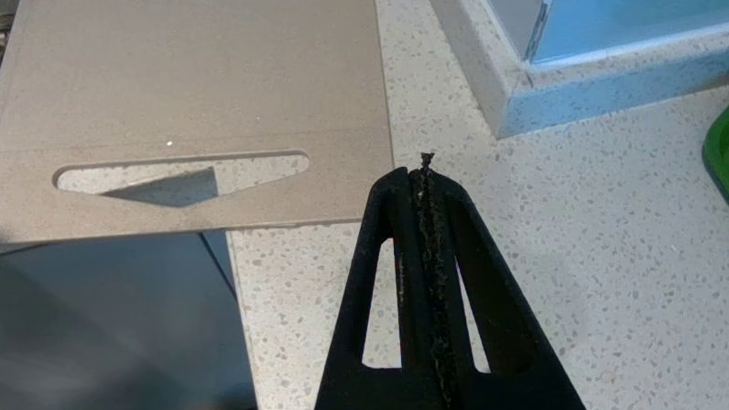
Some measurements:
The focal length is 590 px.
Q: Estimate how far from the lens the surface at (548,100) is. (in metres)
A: Around 0.336 m.
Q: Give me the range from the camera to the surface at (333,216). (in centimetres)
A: Around 32.9 cm.
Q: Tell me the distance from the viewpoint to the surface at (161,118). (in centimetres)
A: Around 35.1 cm.
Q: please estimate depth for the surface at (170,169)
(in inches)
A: Around 13.4 in.
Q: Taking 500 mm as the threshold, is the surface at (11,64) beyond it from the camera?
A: No.
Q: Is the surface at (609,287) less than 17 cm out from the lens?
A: No.
